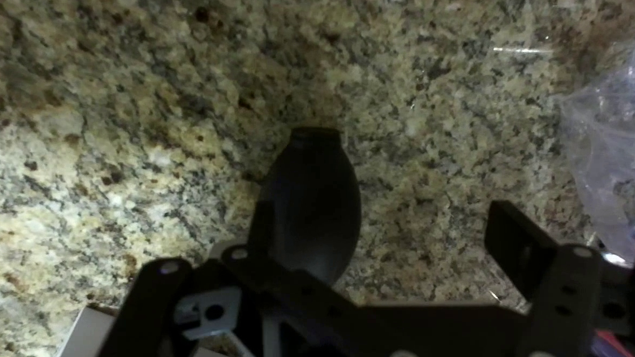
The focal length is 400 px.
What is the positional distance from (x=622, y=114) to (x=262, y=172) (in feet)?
0.714

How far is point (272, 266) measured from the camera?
0.357 feet

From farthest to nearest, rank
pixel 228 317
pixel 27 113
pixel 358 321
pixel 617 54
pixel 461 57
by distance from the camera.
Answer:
pixel 617 54 > pixel 461 57 > pixel 27 113 > pixel 228 317 > pixel 358 321

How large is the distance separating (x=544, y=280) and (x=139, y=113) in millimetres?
184

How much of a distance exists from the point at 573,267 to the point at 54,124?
0.219 m

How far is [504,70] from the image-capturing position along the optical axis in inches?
9.31

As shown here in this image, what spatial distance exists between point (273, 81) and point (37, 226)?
143 millimetres

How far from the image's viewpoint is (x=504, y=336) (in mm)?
87

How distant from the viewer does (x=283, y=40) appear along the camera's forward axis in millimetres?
202

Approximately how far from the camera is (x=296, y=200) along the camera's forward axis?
0.183m

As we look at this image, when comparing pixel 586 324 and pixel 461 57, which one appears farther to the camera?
pixel 461 57

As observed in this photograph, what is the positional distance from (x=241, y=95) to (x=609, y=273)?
0.169 meters

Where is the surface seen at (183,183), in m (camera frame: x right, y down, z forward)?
(-0.073, 0.003, 0.213)

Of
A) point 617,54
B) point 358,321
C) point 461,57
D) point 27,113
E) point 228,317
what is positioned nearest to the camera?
point 358,321

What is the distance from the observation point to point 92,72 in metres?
0.186

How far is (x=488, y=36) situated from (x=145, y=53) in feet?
0.609

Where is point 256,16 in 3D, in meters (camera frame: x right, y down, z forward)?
(-0.031, -0.080, 0.196)

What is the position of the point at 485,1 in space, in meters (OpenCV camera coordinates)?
(0.093, -0.098, 0.220)

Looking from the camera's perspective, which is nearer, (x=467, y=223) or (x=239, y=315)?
(x=239, y=315)

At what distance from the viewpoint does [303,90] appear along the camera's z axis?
0.697ft

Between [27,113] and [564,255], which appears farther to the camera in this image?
[27,113]

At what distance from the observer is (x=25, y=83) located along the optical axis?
0.593 ft

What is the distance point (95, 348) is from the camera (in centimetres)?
21.7
